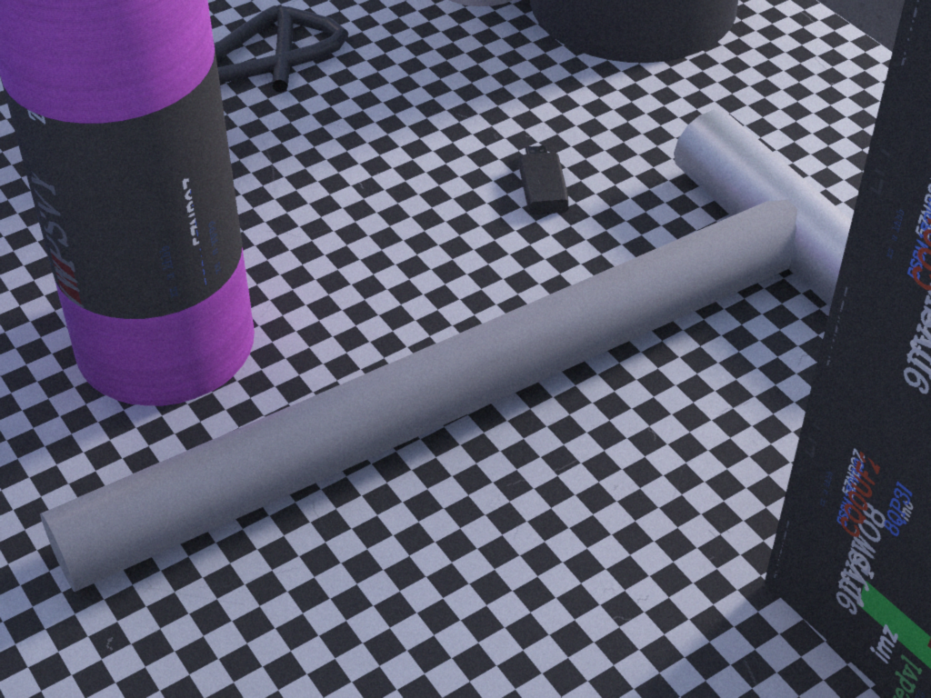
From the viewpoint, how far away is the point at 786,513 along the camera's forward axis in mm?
426

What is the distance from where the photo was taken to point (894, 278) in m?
0.347

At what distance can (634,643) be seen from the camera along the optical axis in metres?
0.439

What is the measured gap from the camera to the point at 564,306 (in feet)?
1.628

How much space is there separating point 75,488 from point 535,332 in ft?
0.495

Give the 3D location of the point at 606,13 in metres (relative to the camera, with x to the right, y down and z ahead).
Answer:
(0.056, -0.134, 0.615)

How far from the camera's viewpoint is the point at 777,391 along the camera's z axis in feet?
1.658

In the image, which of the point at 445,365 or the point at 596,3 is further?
the point at 596,3

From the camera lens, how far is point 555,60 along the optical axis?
630 millimetres

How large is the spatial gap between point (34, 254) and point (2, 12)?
0.160 meters

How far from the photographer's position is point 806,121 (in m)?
0.603

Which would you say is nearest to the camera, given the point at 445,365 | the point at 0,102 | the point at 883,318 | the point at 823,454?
the point at 883,318

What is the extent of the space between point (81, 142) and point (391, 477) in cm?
13.9

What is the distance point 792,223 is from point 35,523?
10.48 inches

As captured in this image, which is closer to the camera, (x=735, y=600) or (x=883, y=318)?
(x=883, y=318)

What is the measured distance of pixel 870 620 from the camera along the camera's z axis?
41.6 cm

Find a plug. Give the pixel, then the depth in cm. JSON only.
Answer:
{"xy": [543, 181], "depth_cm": 56.8}

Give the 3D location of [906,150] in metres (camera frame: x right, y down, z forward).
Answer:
(0.093, -0.042, 0.326)
